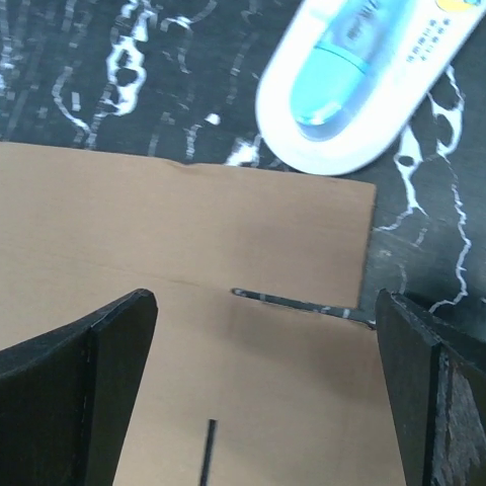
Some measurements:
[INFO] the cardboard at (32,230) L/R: Left
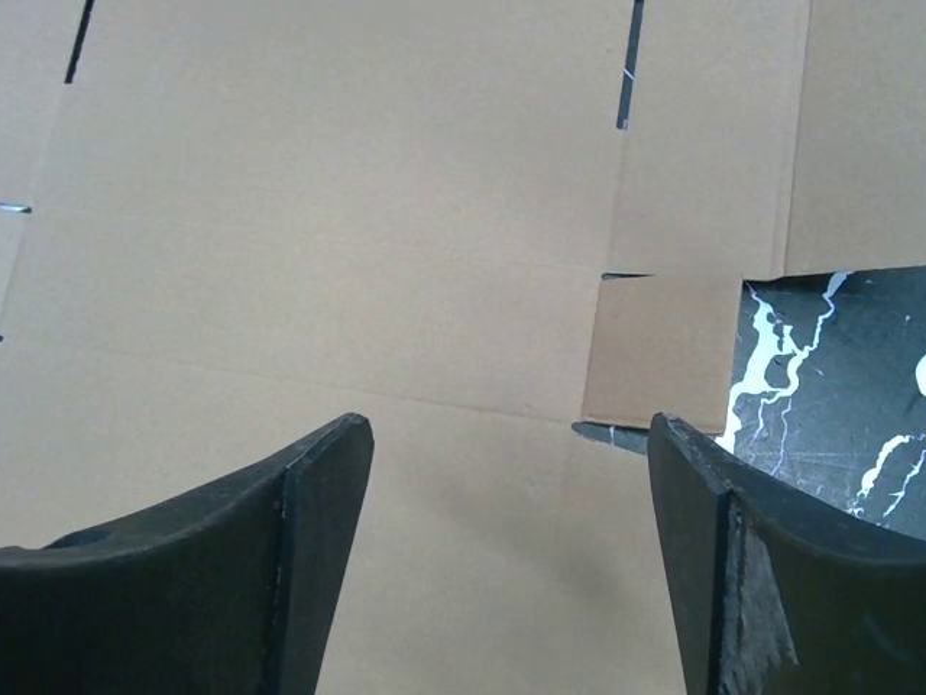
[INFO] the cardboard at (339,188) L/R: Left
